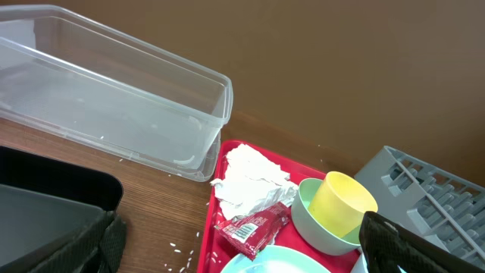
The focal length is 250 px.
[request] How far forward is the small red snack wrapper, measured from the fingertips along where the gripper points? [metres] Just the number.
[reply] 0.134
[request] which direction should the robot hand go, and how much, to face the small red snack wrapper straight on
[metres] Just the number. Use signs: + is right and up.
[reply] (0.007, -0.150)
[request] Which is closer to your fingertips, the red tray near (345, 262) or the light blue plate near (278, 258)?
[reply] light blue plate
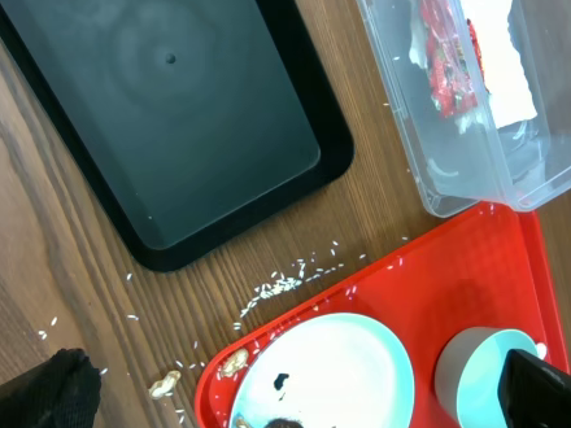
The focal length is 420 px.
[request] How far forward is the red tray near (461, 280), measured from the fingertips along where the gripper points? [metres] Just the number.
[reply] 0.305
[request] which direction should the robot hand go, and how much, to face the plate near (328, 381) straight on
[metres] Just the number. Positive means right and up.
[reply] (0.028, -0.228)
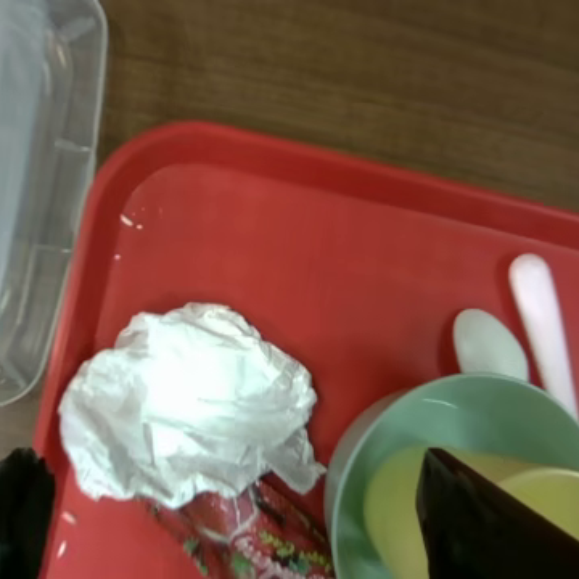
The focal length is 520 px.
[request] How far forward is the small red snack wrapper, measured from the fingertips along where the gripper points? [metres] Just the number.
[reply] 0.087
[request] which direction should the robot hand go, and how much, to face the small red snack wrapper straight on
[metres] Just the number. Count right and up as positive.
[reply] (0.006, -0.126)
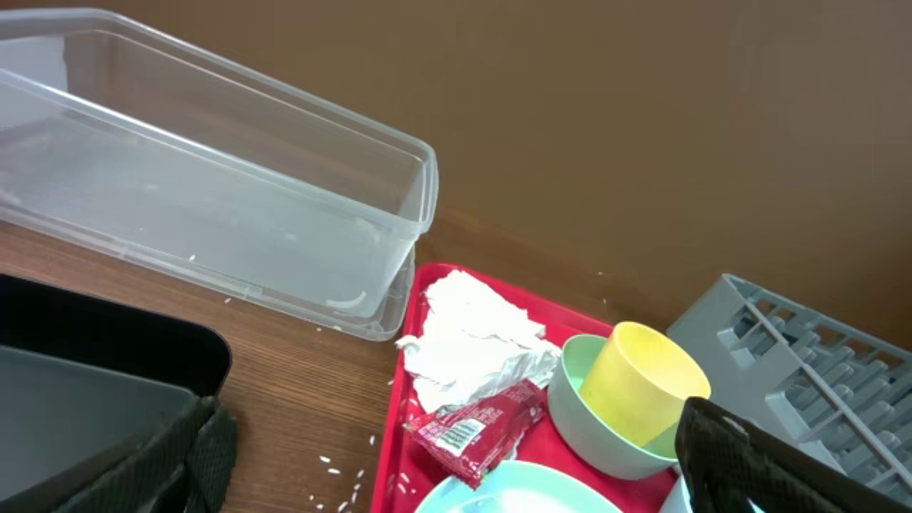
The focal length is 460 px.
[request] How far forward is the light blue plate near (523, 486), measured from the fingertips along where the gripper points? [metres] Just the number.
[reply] 0.124
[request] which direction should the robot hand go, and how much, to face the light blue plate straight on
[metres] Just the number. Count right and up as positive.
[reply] (0.042, -0.182)
